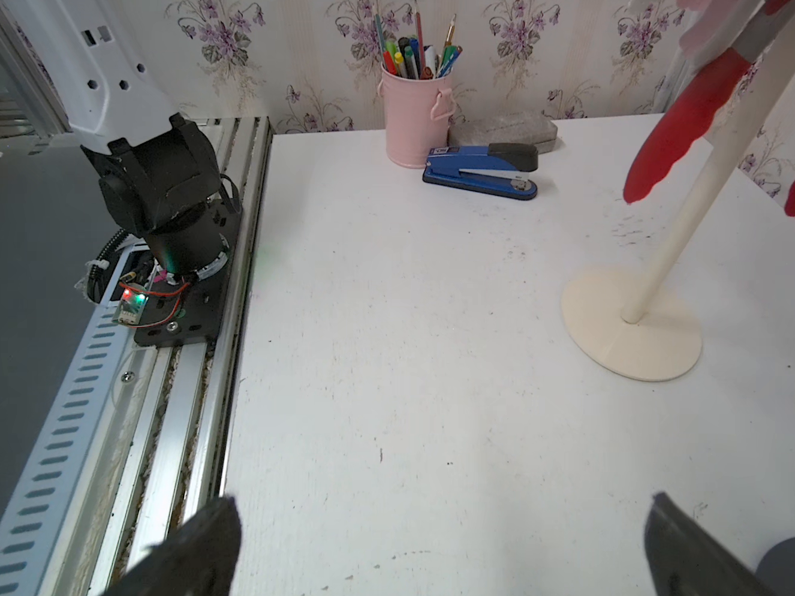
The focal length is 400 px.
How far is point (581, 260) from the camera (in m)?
0.48
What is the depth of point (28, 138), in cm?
57.2
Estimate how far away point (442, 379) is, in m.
0.37
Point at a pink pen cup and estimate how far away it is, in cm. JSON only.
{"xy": [419, 105], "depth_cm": 51.6}
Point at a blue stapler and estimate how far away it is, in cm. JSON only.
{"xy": [459, 168], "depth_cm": 54.0}
